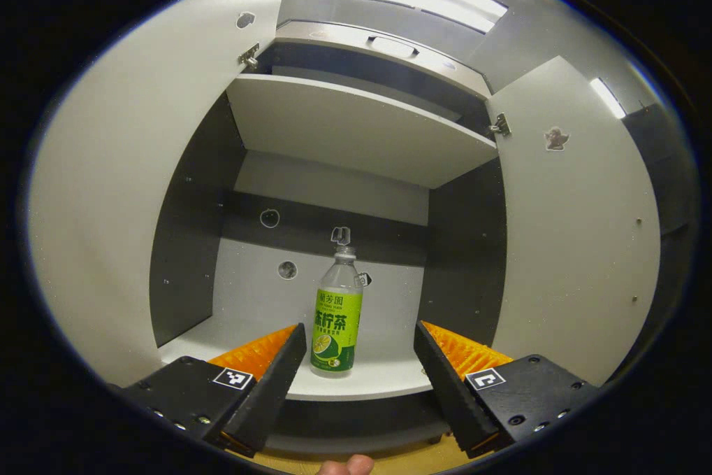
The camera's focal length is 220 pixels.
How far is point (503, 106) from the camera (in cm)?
31.8
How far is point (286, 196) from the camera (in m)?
0.459
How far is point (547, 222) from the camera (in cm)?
23.2
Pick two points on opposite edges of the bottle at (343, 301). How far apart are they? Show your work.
True size ≈ 5.8 cm
Edge pixels: (315, 298), (361, 304)
Size in the image = sqrt((361 - 315)^2 + (304 - 298)^2) = 46 px
